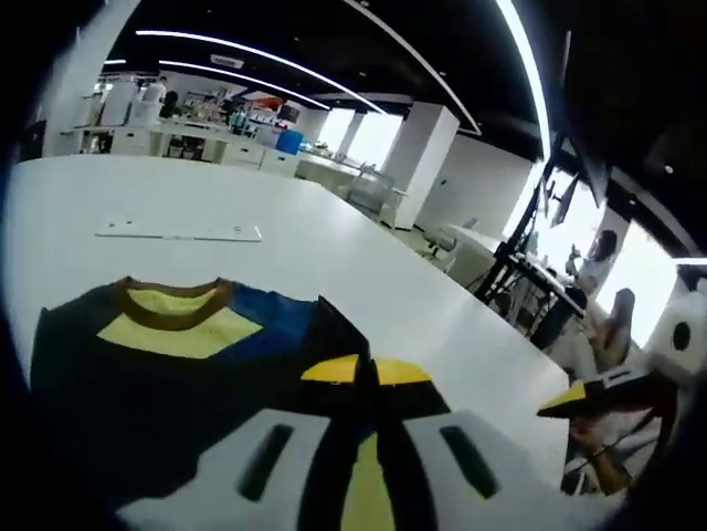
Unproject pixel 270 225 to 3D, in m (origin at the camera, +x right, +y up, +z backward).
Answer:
(-0.185, 0.069, -0.431)

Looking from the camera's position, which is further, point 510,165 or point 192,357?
point 510,165

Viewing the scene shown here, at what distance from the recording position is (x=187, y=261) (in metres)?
0.232

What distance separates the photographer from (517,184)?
12.770ft

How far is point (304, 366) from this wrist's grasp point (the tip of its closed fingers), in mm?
87

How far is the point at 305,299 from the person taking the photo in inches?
11.09

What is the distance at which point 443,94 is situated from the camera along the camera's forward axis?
325.5 cm

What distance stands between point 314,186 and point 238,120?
211.69 inches

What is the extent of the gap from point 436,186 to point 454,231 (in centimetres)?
338.6

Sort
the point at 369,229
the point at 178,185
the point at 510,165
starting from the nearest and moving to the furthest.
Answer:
the point at 178,185 < the point at 369,229 < the point at 510,165

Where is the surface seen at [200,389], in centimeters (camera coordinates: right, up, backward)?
(-11.8, -9.4, -11.7)

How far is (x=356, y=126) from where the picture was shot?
19.067 ft

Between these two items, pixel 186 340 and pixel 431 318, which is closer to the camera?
pixel 186 340

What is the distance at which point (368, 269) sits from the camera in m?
0.436

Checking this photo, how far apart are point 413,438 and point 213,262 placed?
0.297 m

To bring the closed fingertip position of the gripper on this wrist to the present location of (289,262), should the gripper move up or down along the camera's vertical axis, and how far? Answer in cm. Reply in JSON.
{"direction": "up", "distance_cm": 4.6}

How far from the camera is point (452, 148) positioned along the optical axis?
4.741 m

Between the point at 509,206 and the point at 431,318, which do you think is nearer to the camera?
the point at 431,318

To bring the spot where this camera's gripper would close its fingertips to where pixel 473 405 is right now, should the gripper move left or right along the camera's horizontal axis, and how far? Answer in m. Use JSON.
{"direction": "right", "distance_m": 0.131}

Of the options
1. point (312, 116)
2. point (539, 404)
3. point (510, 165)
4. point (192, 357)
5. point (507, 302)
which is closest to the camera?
point (192, 357)

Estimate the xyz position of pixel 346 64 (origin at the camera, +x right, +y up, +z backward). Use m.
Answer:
(-0.350, 3.854, -3.406)

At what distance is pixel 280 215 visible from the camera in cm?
49.7

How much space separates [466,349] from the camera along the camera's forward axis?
12.58 inches

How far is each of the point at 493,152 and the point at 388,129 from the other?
2680 millimetres

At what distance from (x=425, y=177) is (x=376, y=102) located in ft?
9.311

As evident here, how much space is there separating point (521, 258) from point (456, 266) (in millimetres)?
2194

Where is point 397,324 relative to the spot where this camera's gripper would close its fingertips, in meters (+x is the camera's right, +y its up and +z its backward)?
(0.048, -0.039, -0.187)
